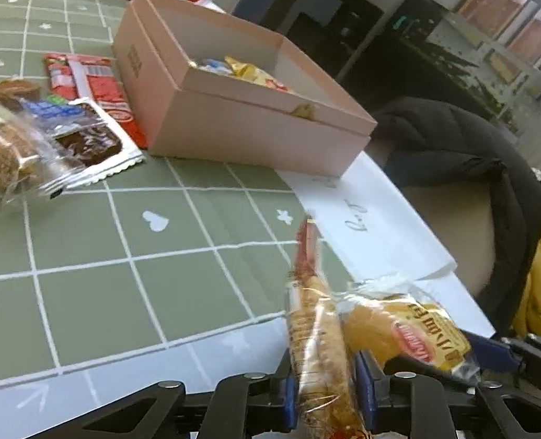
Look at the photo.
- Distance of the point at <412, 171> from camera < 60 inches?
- Yes.
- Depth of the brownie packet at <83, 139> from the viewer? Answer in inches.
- 8 inches.
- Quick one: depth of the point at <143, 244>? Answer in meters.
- 0.20 meters.
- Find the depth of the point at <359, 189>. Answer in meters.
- 0.38 meters.
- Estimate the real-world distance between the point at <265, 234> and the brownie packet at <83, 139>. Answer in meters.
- 0.13 meters.
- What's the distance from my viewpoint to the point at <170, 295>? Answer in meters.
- 0.18 meters.
